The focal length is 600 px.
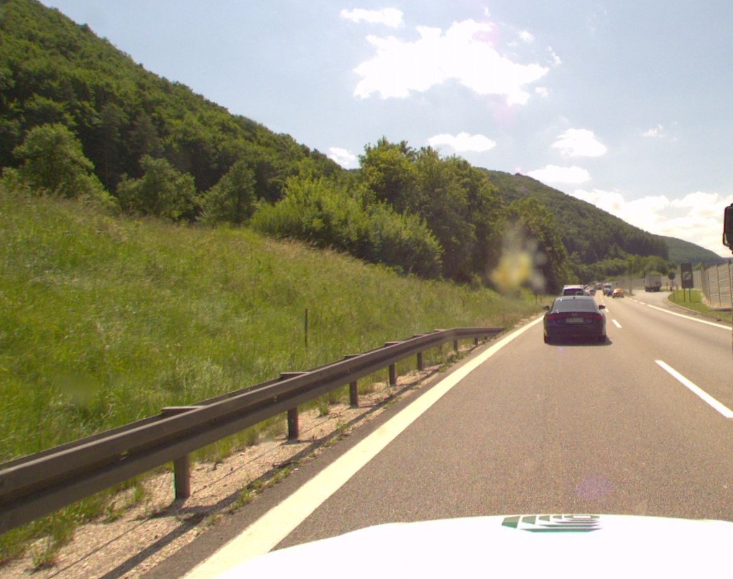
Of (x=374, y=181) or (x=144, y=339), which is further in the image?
(x=374, y=181)

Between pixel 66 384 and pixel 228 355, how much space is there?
308cm

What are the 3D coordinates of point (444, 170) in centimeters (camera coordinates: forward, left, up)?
(5255, -703, 1020)

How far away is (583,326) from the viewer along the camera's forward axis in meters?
16.1

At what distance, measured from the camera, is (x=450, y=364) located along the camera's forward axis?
13.0 m

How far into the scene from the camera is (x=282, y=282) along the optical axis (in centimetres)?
1885

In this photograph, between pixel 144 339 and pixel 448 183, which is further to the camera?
pixel 448 183

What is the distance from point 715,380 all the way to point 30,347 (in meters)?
9.84

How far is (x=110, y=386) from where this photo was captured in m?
8.45

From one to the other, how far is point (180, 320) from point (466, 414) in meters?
6.63

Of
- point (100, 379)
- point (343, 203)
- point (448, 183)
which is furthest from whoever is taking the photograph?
point (448, 183)

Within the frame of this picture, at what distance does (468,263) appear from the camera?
5170 cm

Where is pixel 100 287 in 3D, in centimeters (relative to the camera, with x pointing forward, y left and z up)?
(1240, 437, 2)

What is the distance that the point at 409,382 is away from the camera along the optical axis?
1081 cm

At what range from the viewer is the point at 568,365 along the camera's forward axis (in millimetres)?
11933

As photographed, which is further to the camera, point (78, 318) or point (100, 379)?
point (78, 318)

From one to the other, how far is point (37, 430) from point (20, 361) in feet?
6.08

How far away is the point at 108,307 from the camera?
11.8m

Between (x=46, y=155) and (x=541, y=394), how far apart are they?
257ft

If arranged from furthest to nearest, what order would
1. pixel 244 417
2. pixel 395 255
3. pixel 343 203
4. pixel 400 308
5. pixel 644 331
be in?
pixel 343 203, pixel 395 255, pixel 400 308, pixel 644 331, pixel 244 417

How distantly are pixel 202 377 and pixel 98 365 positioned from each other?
1.38 meters

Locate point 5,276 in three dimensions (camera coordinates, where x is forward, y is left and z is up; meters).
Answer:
(11.54, 5.35, 0.20)

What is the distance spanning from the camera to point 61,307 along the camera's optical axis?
11118mm
